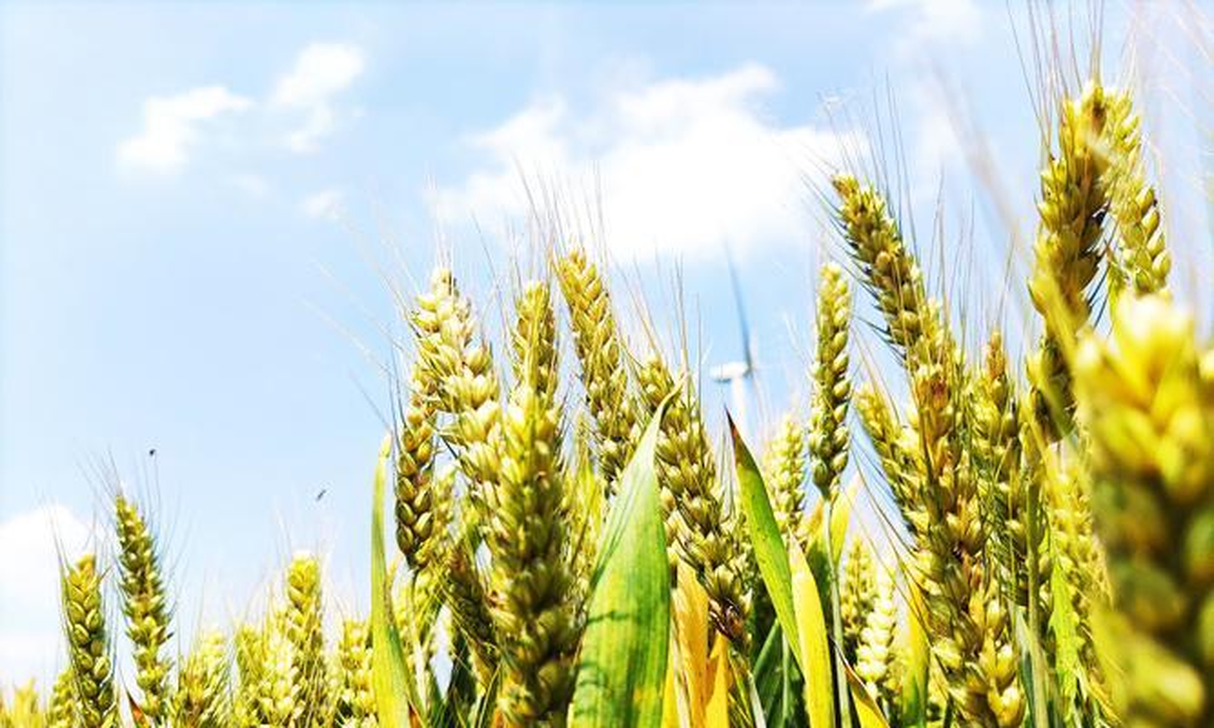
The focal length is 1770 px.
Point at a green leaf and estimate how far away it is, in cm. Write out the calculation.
Position in the image: (767, 539)
Endpoints: (732, 419), (803, 670)
Apparent span = sqrt((803 - 732)^2 + (670 - 419)^2) = 261 px
True span: about 6.8 cm
Distance = focal length * true span / apparent span = 1770 * 6.8 / 261 = 46.1 cm
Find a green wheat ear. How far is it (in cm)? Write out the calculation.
Position in the image: (532, 535)
Endpoints: (528, 288), (536, 721)
Apparent span = sqrt((536 - 528)^2 + (721 - 288)^2) = 433 px
True span: about 8.7 cm
Distance = focal length * true span / apparent span = 1770 * 8.7 / 433 = 35.6 cm
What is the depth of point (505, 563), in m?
0.35
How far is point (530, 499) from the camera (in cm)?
35.5
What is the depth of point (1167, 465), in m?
0.25
